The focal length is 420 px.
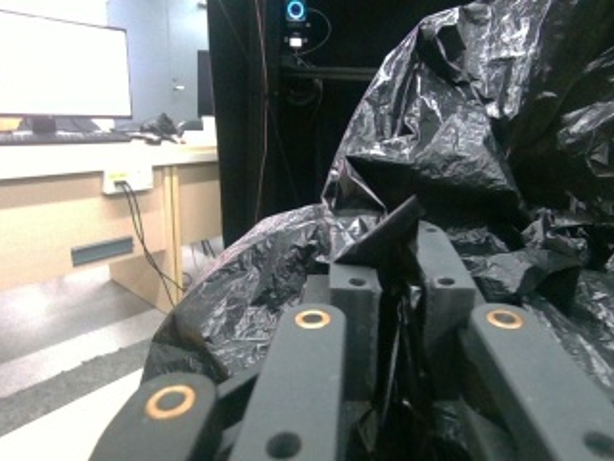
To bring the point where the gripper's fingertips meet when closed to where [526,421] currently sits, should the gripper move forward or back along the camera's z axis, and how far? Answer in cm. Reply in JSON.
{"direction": "back", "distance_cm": 5.9}

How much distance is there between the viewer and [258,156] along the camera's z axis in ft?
5.158

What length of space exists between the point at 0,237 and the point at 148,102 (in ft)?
10.627

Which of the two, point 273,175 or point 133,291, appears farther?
point 133,291

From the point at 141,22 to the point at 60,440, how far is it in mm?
4511

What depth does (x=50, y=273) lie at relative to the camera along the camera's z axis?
1.461m

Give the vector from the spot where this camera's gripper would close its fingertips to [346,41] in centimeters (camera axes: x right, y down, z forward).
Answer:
(11.7, -65.1, 129.5)

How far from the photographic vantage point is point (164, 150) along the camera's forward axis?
164.7cm

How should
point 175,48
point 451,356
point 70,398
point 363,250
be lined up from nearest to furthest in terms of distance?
point 451,356
point 363,250
point 70,398
point 175,48

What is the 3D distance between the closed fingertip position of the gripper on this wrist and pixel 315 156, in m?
1.563

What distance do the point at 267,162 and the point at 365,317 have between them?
5.001ft

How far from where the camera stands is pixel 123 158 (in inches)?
59.96

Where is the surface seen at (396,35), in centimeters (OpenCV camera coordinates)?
(28.0, -60.8, 127.6)

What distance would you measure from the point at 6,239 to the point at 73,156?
32.0cm

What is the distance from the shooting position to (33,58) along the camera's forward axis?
1.581 metres

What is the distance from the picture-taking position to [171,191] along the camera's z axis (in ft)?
5.554

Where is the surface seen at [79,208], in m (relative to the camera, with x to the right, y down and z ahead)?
(-0.760, -0.074, 1.465)

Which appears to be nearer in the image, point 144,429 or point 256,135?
point 144,429

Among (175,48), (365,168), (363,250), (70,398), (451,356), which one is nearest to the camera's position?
(451,356)

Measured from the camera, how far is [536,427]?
0.167 ft

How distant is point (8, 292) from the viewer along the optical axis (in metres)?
2.004

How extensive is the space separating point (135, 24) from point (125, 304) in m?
3.267

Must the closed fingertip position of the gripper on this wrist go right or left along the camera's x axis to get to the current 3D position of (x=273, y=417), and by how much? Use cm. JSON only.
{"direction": "left", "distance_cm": 2.4}

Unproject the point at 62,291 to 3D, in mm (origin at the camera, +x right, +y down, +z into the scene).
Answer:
(-1145, 285, 2054)

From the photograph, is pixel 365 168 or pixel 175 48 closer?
pixel 365 168

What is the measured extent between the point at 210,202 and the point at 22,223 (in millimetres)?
681

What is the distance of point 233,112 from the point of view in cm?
150.6
